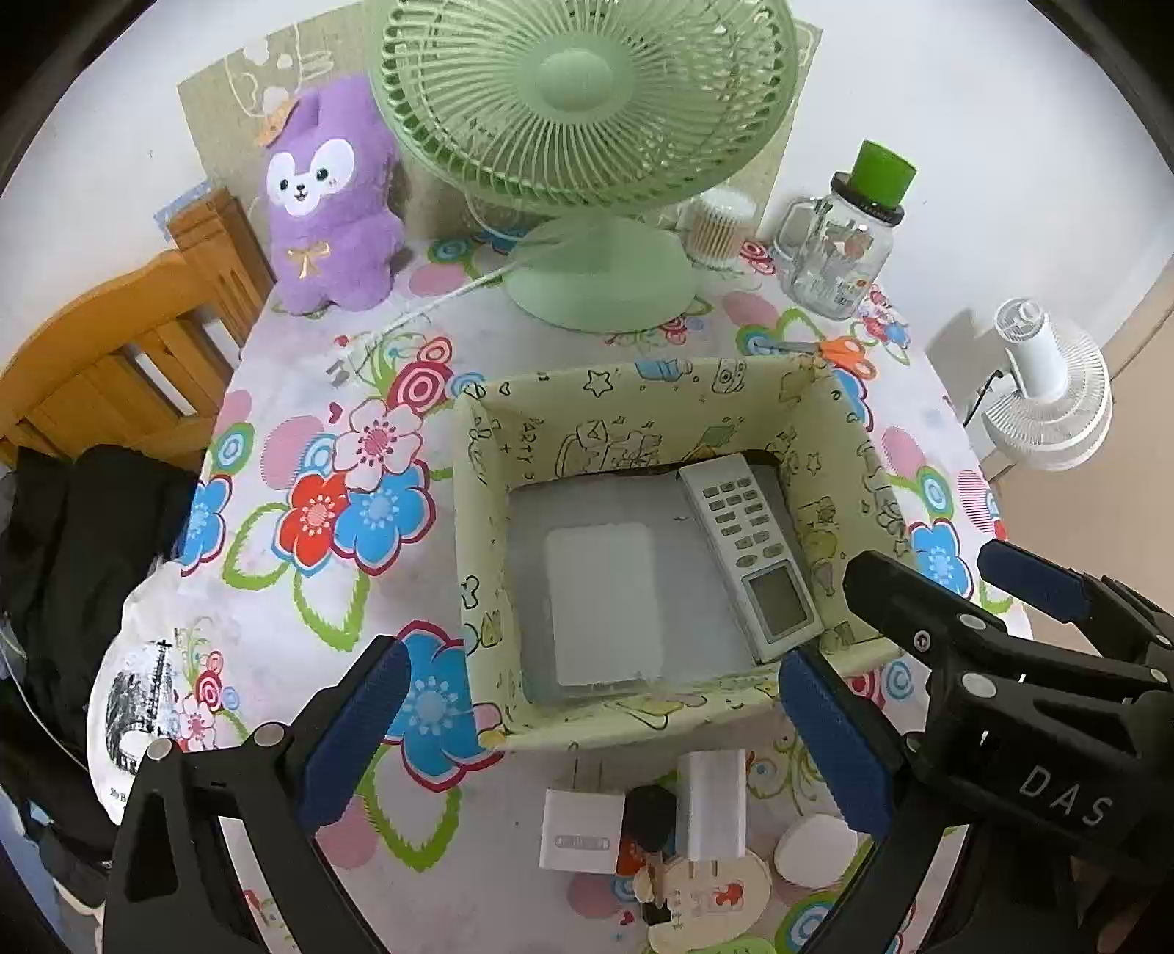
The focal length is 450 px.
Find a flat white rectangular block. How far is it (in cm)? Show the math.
Pixel: (606, 602)
Endpoints: (597, 525), (612, 684)
Size in pixels = sqrt((612 - 597)**2 + (684 - 525)**2) = 160 px
Real size ~ 7.9 cm
Distance from the camera = focal length * real size / size in pixels = 450 * 7.9 / 160 = 22.2 cm
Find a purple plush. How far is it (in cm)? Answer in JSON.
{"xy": [331, 199], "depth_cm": 24.7}
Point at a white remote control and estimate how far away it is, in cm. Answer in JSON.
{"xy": [749, 547], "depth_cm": 24.0}
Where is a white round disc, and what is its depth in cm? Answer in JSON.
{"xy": [815, 848], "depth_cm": 18.1}
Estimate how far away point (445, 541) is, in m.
0.261
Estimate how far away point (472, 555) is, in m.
0.161
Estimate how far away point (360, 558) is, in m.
0.253
